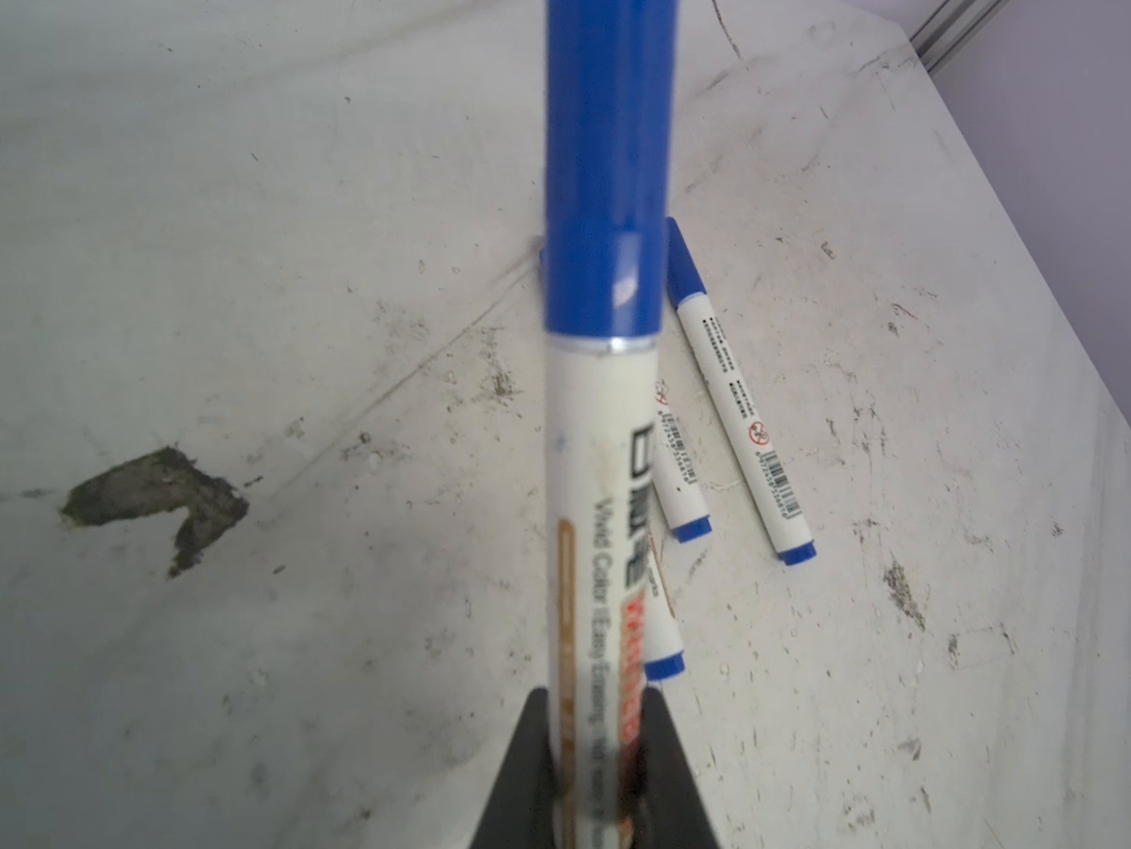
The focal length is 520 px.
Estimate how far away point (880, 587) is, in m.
0.215
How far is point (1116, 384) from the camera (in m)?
0.443
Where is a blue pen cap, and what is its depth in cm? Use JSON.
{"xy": [608, 17], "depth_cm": 4.6}
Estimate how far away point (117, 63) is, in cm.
14.7
